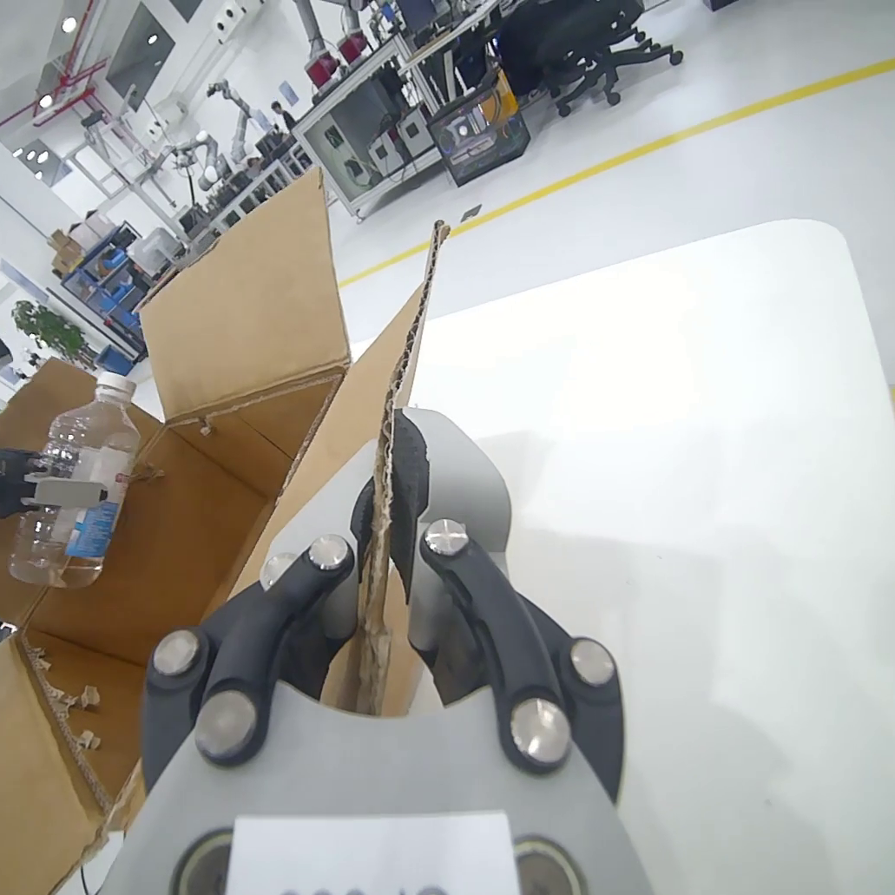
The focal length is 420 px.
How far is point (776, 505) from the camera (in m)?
0.210
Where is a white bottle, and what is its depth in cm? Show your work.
Position in the image: (94, 440)
Opposite edges: (49, 585), (112, 373)
Size in the image = sqrt((112 - 49)^2 + (585 - 373)^2) = 221 px
Actual size ≈ 18.4 cm
Depth = focal length * actual size / size in the image = 420 * 18.4 / 221 = 35.0 cm
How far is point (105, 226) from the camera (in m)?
5.442
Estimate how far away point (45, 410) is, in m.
0.394
